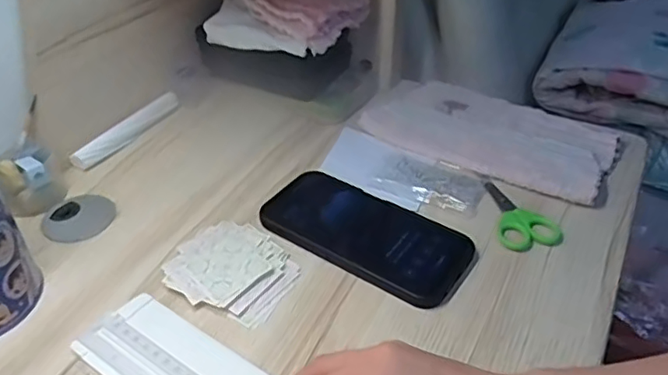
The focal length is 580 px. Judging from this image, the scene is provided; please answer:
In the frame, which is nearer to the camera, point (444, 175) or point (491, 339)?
point (491, 339)

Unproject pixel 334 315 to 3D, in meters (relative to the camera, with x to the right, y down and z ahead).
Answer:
(0.000, 0.090, 0.410)

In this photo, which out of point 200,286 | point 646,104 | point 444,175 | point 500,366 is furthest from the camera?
point 646,104

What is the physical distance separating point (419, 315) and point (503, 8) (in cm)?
83.9

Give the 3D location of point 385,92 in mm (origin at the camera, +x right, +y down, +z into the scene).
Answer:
(58, -105, 649)

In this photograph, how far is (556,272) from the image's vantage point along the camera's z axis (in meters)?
0.445

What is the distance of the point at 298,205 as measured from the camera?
19.05 inches

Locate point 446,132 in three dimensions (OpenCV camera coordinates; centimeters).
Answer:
(11.3, -5.5, 58.9)

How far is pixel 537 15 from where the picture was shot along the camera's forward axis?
1.084 meters

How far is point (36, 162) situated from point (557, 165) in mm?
457

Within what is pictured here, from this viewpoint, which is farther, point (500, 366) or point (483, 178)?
point (483, 178)

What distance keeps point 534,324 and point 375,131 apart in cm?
25.7

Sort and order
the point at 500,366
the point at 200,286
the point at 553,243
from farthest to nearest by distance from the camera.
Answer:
the point at 553,243 > the point at 200,286 > the point at 500,366

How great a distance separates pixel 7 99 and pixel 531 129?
48.4 cm

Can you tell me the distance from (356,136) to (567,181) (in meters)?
0.202

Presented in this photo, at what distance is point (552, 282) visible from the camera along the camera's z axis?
1.434 ft

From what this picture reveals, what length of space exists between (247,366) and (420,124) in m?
0.318

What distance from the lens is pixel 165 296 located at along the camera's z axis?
0.421m

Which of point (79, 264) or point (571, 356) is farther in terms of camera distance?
point (79, 264)

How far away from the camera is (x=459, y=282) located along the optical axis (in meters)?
0.429

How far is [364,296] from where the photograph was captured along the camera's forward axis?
1.398 feet

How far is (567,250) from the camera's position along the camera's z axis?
18.30 inches

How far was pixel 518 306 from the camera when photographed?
1.363ft
